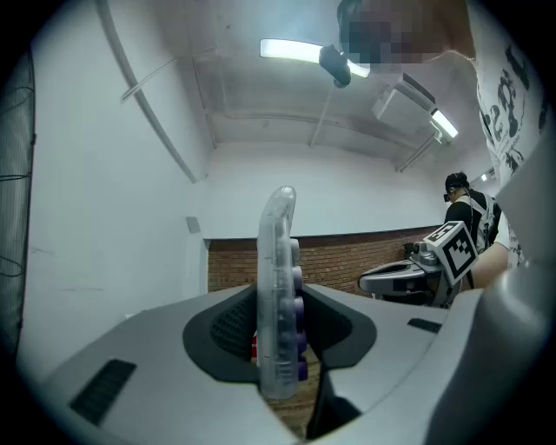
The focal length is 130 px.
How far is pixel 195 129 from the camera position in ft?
4.780

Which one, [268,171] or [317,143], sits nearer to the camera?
[268,171]

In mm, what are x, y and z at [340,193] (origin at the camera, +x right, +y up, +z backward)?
(1096, 500, -2148)

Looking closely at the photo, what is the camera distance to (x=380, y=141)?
2.247 metres

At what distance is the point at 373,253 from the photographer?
2.030 m

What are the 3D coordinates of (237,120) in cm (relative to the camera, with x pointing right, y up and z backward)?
(-70.7, 176.6, -189.7)

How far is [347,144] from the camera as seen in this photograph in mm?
2440

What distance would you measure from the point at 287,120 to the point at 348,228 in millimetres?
2134

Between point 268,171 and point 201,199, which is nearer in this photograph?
point 201,199

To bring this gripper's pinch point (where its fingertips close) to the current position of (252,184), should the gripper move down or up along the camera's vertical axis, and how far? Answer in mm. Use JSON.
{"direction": "up", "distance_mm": 644}

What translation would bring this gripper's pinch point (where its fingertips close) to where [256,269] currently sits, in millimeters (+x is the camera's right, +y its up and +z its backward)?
(-315, -630, -1681)

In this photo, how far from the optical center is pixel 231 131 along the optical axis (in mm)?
2084

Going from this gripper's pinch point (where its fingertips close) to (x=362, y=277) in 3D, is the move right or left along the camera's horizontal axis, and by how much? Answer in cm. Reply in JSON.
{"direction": "right", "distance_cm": 13.2}

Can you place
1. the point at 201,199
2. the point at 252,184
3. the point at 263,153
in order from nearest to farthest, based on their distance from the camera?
the point at 201,199
the point at 252,184
the point at 263,153

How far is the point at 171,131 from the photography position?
98.7cm

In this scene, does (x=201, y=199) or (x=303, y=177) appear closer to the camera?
(x=201, y=199)

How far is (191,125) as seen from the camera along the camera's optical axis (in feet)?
4.361

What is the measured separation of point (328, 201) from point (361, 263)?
1.210 metres

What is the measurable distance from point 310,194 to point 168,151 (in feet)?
6.575

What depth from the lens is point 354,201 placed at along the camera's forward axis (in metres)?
2.135

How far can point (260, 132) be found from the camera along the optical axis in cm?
216.8

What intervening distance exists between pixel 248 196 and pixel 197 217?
77.9 centimetres

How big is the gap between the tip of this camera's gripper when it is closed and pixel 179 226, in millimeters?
1747

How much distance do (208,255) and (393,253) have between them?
3.294m

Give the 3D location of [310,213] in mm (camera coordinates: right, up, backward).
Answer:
(492, 130, -1971)

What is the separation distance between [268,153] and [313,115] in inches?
41.87

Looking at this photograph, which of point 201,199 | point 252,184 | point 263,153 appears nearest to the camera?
point 201,199
